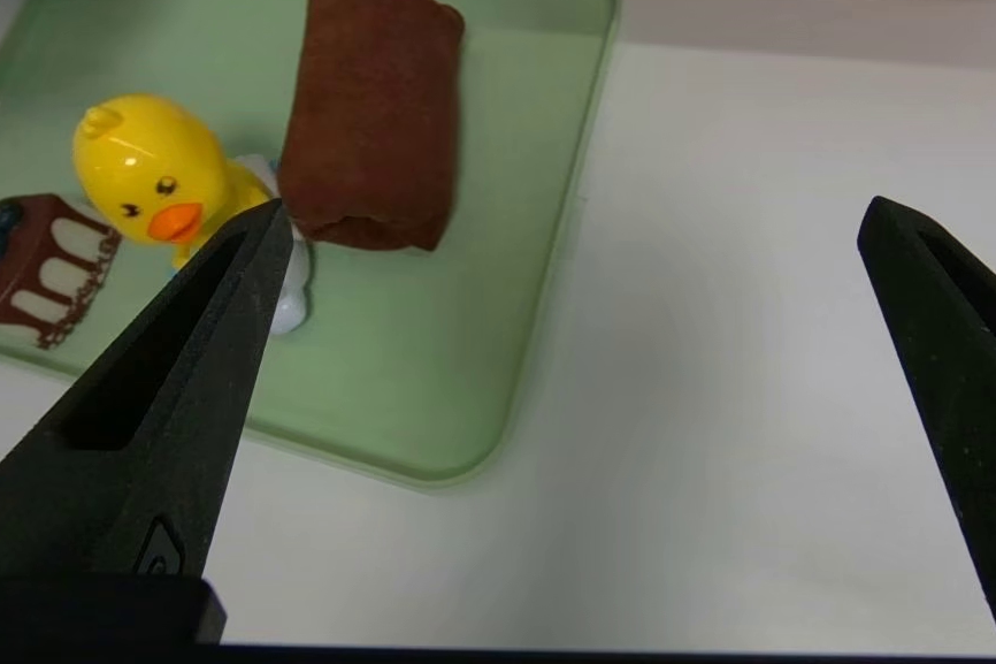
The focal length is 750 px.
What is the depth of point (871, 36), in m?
0.339
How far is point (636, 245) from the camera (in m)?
0.331
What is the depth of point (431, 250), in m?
0.349
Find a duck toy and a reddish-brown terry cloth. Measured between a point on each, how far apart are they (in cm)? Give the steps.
Duck toy: at (167, 188), depth ~ 27.3 cm
Reddish-brown terry cloth: at (367, 170), depth ~ 30.5 cm
Gap in the image plane ~ 6.8 cm
Depth gap = 30.5 - 27.3 = 3.2 cm
Distance = sqrt(gap in the image plane**2 + depth gap**2) = sqrt(6.8**2 + 3.2**2) = 7.5 cm
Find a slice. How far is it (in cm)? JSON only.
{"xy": [24, 247], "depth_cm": 35.5}
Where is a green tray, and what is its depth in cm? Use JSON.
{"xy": [162, 15], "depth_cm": 45.1}
